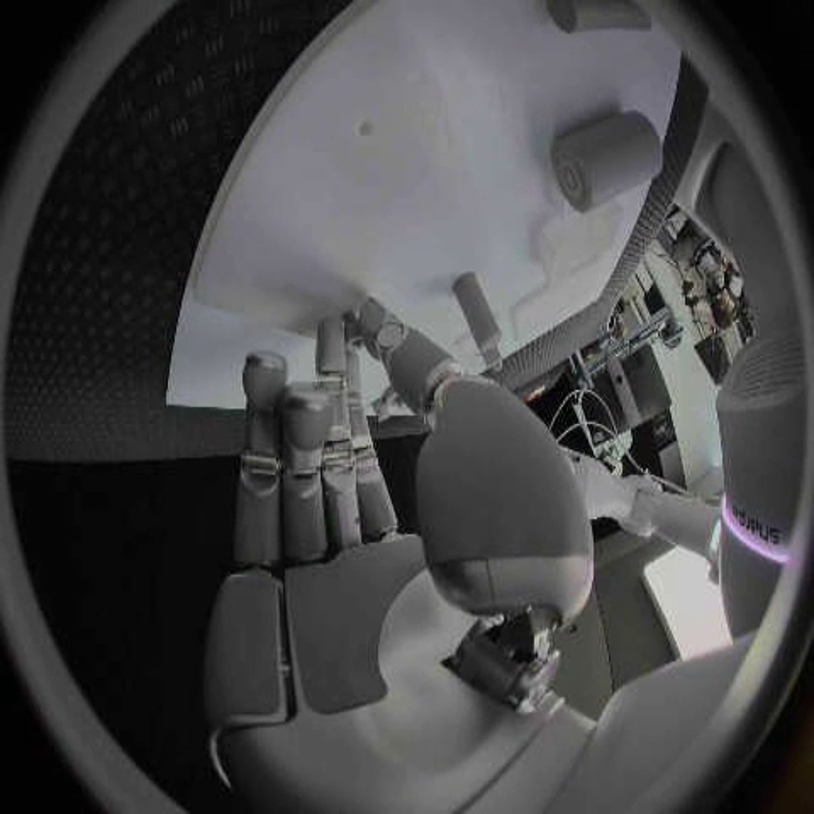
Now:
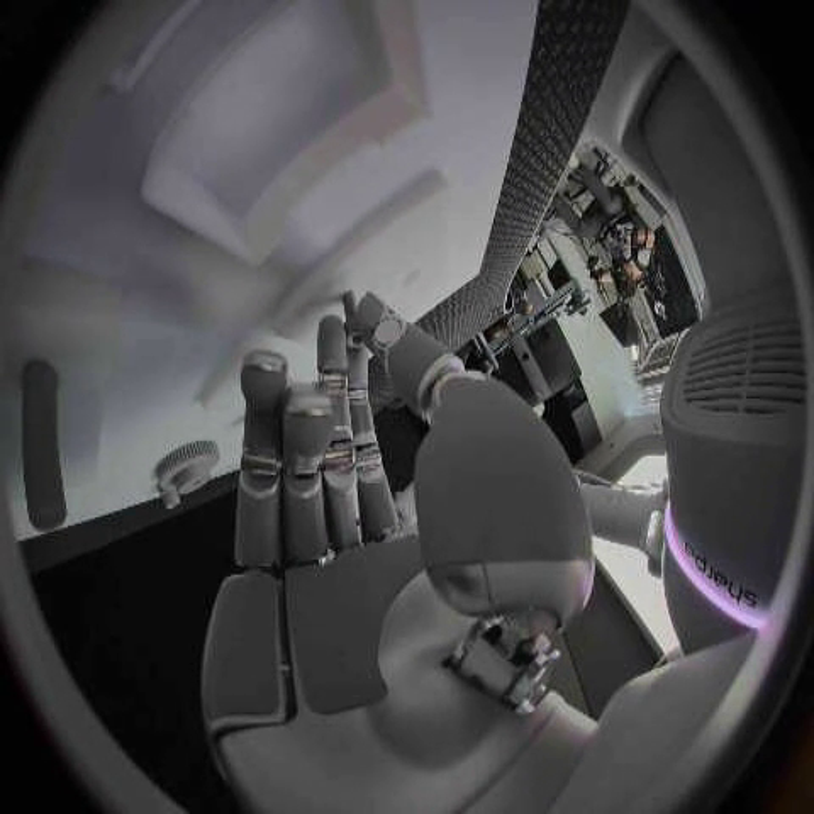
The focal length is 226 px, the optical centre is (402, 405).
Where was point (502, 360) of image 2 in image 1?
[597, 380]
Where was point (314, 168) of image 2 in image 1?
[567, 253]
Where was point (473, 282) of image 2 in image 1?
[592, 305]
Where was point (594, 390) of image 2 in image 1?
[684, 430]
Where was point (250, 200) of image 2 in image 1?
[547, 259]
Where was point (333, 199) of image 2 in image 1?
[565, 263]
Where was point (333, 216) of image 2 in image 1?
[561, 269]
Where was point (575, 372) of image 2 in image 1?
[666, 403]
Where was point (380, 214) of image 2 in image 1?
[574, 270]
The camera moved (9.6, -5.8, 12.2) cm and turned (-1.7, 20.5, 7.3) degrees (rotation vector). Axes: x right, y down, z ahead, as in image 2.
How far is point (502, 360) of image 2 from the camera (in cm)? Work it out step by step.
Match in image 1: (597, 380)
Lens distortion: too large to triangulate
Estimated depth ≈ 123.7 cm
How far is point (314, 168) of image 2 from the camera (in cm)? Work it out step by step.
Match in image 1: (567, 253)
Lens distortion: too large to triangulate
Estimated depth ≈ 5.7 cm
